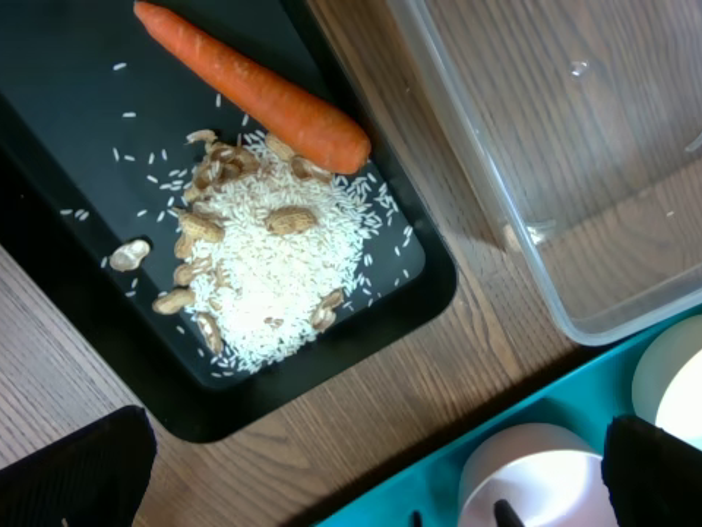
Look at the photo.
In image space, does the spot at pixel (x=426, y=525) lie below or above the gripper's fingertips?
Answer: below
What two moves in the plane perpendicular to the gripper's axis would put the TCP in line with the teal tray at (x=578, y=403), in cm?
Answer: right by 13.9 centimeters, down by 16.1 centimeters
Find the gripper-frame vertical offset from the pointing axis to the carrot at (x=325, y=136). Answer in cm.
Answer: up by 2.5 centimeters
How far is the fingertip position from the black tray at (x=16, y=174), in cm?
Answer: 26.6 centimeters
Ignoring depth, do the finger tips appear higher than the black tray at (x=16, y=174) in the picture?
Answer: no
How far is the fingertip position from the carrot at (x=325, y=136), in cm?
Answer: 17.5 centimeters
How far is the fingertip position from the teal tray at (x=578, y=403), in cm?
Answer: 28.2 centimeters
